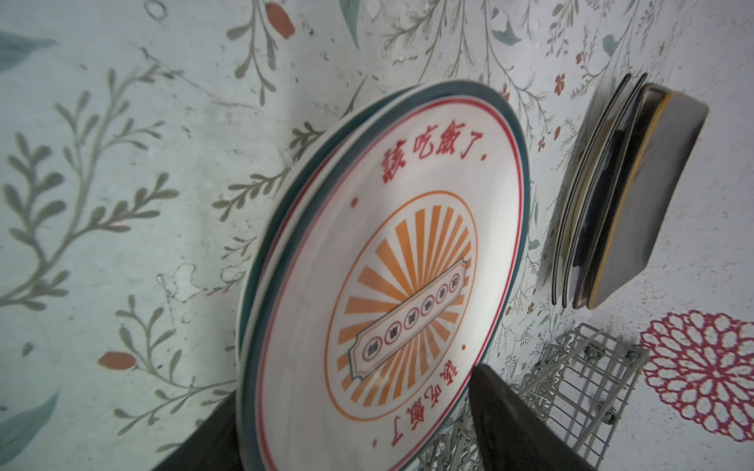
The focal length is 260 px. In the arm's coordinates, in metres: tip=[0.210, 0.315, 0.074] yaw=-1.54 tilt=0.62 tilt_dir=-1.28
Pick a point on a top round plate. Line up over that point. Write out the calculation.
Top round plate: pixel (386, 391)
Where the gripper would land: (309, 300)
Gap right in the picture ≈ 0.021 m
Gap up in the picture ≈ -0.035 m
Picture right, in the arm's axes = (cos(yaw), sin(yaw)) = (cos(-1.54), sin(-1.54)) = (0.031, -1.000)
Picture up, in the arm's axes = (-sin(yaw), cos(yaw)) = (1.000, 0.031)
Move = gap right × picture right + gap up × picture up = 0.021 × (0.031, -1.000) + (-0.035) × (1.000, 0.031) = (-0.034, -0.022) m
Goal = tip + move = (0.210, 0.315) + (-0.034, -0.022) = (0.176, 0.293) m
Length of the move = √((-0.034)² + (-0.022)²) = 0.040 m
Lined up before moving (within 0.02 m)? 0.040 ≥ 0.02, so no
